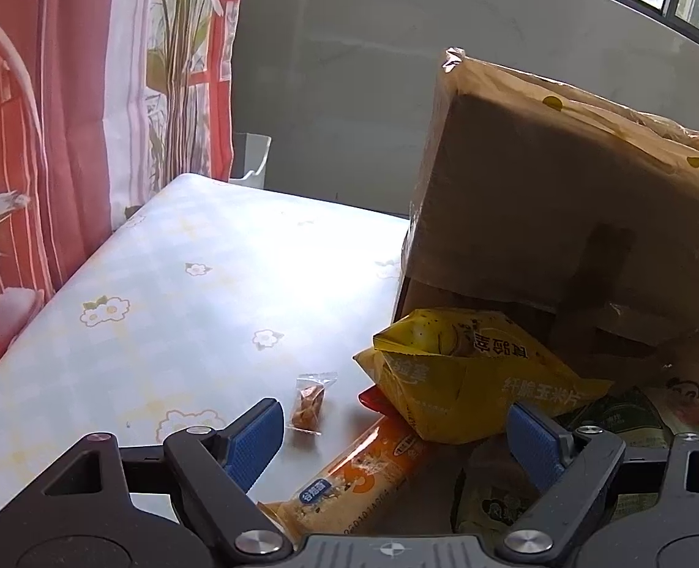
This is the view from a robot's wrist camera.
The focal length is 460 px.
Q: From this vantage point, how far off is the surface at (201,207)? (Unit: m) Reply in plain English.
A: The range from the camera to the surface at (201,207) is 0.523 meters.
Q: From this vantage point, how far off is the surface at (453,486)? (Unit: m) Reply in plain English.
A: The range from the camera to the surface at (453,486) is 0.264 meters.
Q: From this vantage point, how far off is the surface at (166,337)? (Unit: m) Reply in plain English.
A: The range from the camera to the surface at (166,337) is 0.345 meters.
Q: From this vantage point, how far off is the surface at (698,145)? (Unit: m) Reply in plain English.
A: The range from the camera to the surface at (698,145) is 0.349 meters.
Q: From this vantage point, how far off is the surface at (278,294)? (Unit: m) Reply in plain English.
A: The range from the camera to the surface at (278,294) is 0.412 meters.
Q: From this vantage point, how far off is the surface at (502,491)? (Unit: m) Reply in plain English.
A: The range from the camera to the surface at (502,491) is 0.250 meters.
